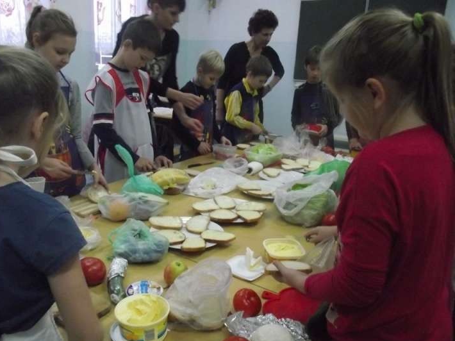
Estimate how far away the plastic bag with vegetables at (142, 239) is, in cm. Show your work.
Endpoints: (110, 241), (168, 241)
True size ≈ 19.1 cm
Size in pixels = 168 − 110 = 58 px
Focal length ≈ 400 px
Distance = focal length × true size ÷ size in pixels = 400 × 19.1 ÷ 58 = 131.7 cm
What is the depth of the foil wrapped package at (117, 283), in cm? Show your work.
Endpoints: (118, 257), (114, 304)
True size ≈ 13.6 cm
Size in pixels = √((118 − 114)² + (304 − 257)²) = 47 px
Distance = focal length × true size ÷ size in pixels = 400 × 13.6 ÷ 47 = 115.7 cm
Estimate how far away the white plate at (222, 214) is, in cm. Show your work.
Endpoints: (199, 212), (248, 222)
True size ≈ 23.5 cm
Size in pixels = √((248 − 199)² + (222 − 212)²) = 50 px
Distance = focal length × true size ÷ size in pixels = 400 × 23.5 ÷ 50 = 188.0 cm
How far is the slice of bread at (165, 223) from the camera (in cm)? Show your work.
Endpoints: (148, 221), (182, 223)
True size ≈ 13.6 cm
Size in pixels = √((182 − 148)² + (223 − 221)²) = 34 px
Distance = focal length × true size ÷ size in pixels = 400 × 13.6 ÷ 34 = 160.0 cm
